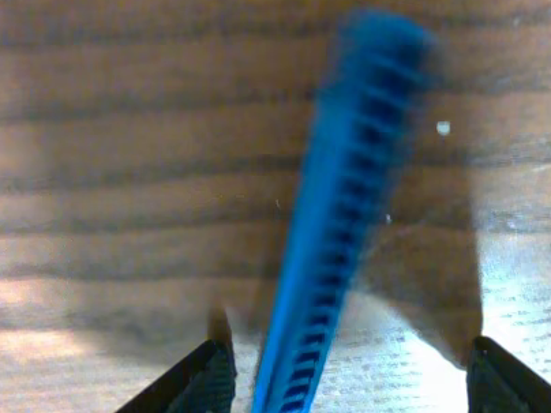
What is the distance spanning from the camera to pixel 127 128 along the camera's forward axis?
0.265 ft

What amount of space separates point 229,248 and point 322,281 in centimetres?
1.9

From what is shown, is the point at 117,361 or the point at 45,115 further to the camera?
the point at 117,361

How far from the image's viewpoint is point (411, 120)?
2.89 inches

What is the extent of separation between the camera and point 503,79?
6.9 cm

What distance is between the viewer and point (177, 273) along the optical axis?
0.09 m

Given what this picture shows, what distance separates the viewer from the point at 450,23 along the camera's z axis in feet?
0.22

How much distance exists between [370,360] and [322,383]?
0.01 metres

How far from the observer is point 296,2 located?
0.07 metres

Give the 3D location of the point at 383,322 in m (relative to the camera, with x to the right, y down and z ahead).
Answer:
(0.023, 0.024, 0.091)

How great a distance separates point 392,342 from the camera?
0.09 metres

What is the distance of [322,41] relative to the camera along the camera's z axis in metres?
0.07

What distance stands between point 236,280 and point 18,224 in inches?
1.65

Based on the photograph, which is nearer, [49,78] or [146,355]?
[49,78]

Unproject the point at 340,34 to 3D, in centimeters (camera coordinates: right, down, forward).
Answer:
(1.0, -2.8, 7.0)

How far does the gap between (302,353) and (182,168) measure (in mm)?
44

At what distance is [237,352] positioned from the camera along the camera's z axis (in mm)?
98

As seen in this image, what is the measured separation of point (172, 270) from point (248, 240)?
1.7 cm

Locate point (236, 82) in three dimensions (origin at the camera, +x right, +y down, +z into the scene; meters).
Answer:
(-0.006, -0.021, 0.075)

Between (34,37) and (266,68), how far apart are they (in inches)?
1.46

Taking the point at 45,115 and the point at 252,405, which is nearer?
the point at 45,115
